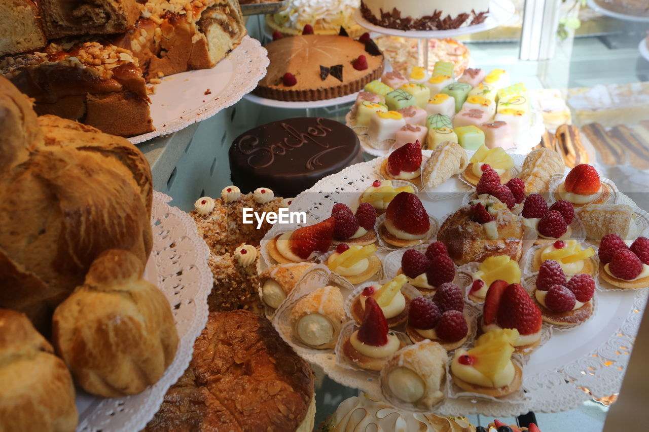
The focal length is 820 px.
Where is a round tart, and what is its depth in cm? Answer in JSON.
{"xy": [310, 69], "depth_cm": 148.9}
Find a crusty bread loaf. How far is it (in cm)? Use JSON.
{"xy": [115, 328], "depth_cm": 64.8}
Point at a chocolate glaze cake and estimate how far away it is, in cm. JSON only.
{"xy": [292, 154], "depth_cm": 120.9}
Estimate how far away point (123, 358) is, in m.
0.656
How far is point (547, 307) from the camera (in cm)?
84.6
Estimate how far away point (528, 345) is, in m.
0.816
